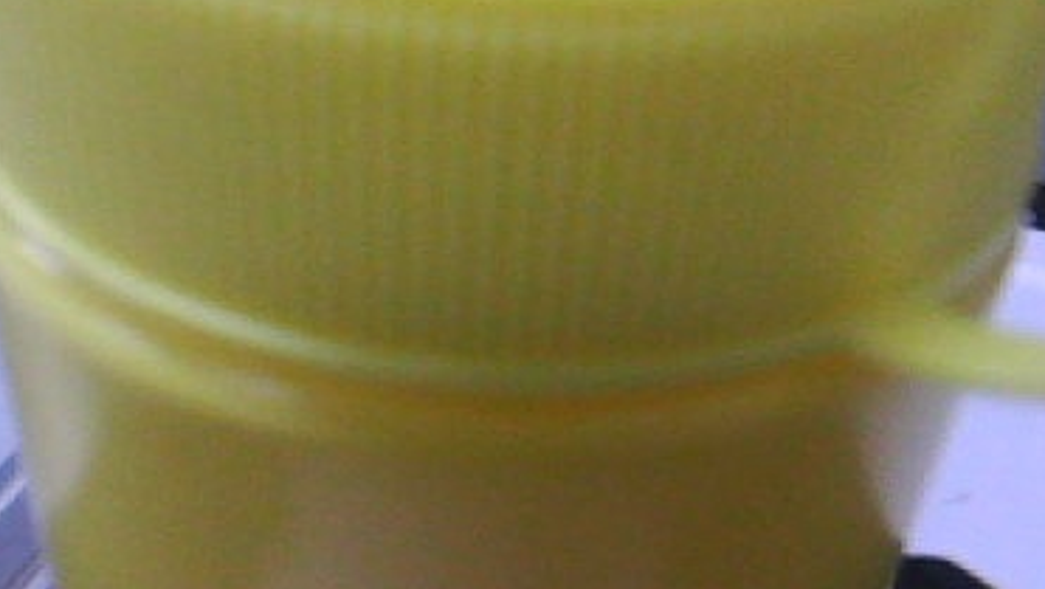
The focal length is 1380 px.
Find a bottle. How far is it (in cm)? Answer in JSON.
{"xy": [505, 60], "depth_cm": 6.9}
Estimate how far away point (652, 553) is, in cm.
8.8
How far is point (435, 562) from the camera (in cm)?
8.5
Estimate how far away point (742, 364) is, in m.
0.084
